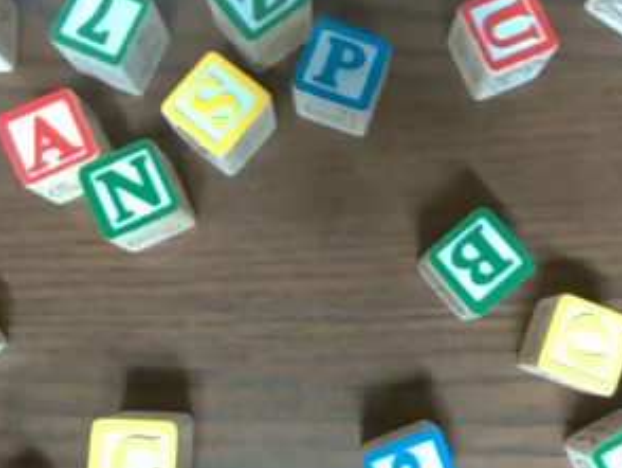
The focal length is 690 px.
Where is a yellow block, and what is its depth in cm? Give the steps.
Position in the image: (216, 102)
Edge pixels: (190, 134), (242, 73)
Size in the image = sqrt((242 - 190)^2 + (134 - 73)^2) = 80 px
True size ≈ 3.0 cm
Distance = focal length * true size / size in the image = 690 * 3.0 / 80 = 25.9 cm
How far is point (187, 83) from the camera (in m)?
0.252
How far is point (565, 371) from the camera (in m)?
0.247
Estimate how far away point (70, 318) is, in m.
0.270
